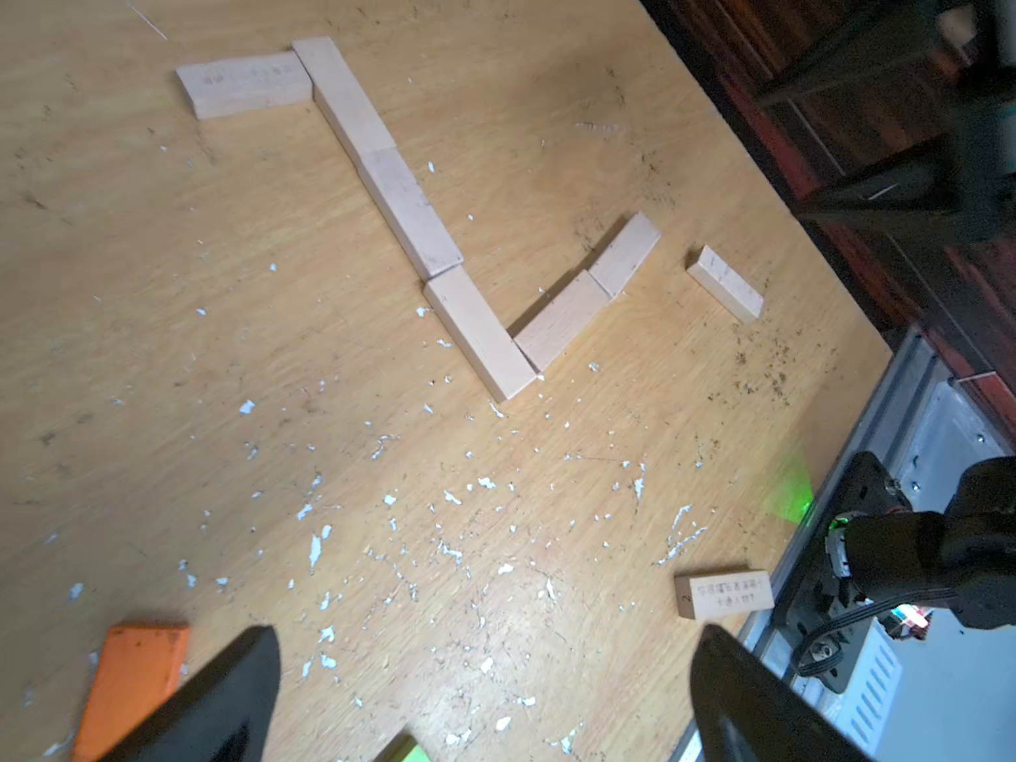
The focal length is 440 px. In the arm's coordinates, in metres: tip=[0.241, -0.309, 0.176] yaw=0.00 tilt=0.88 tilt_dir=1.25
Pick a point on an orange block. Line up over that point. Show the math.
Orange block: pixel (143, 652)
Spot straight below the gripper: (366, 602)
Offset right in the image ~ -0.095 m
Offset up in the image ~ -0.015 m
Image right, in the arm's axes = (cos(yaw), sin(yaw)) = (cos(0.00), sin(0.00)) = (1.000, 0.000)
Image up, in the arm's axes = (-sin(yaw), cos(yaw)) = (0.000, 1.000)
Move = offset right * image right + offset up * image up = -0.095 * (1.000, 0.000) + (-0.015) * (0.000, 1.000) = (-0.095, -0.015) m
New position = tip + move = (0.241, -0.309) + (-0.095, -0.015) = (0.146, -0.324) m
Distance to move = sqrt((-0.095)**2 + (-0.015)**2) = 0.096 m
Already lined up (within 0.02 m)? 0.096 >= 0.02, so no
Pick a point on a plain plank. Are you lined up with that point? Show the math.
Plain plank: pixel (550, 332)
Spot straight below the gripper: (366, 602)
Offset right in the image ~ 0.114 m
Offset up in the image ~ 0.164 m
Image right, in the arm's axes = (cos(yaw), sin(yaw)) = (cos(0.00), sin(0.00)) = (1.000, 0.000)
Image up, in the arm's axes = (-sin(yaw), cos(yaw)) = (0.000, 1.000)
Move = offset right * image right + offset up * image up = 0.114 * (1.000, 0.000) + 0.164 * (0.000, 1.000) = (0.114, 0.164) m
New position = tip + move = (0.241, -0.309) + (0.114, 0.164) = (0.355, -0.145) m
Distance to move = sqrt(0.114**2 + 0.164**2) = 0.200 m
Lined up (within 0.02 m)? 0.200 >= 0.02, so no
